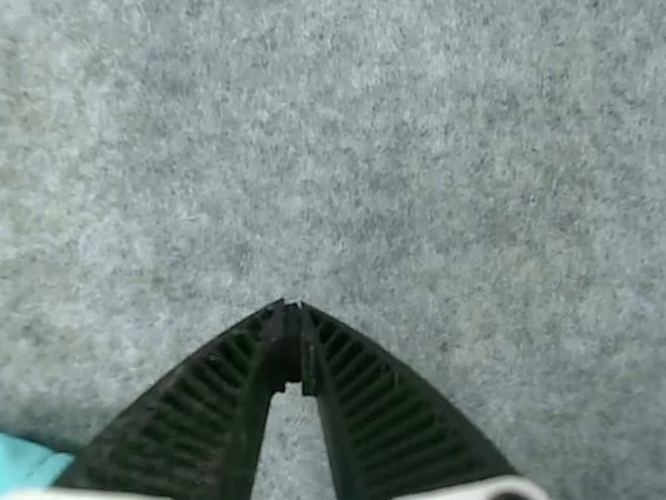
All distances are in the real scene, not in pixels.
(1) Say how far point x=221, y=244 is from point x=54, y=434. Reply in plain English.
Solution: It's about 6.3 cm.
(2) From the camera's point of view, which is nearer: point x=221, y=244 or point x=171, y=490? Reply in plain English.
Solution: point x=171, y=490
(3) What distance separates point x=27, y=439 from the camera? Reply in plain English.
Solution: I'd estimate 14.7 cm.
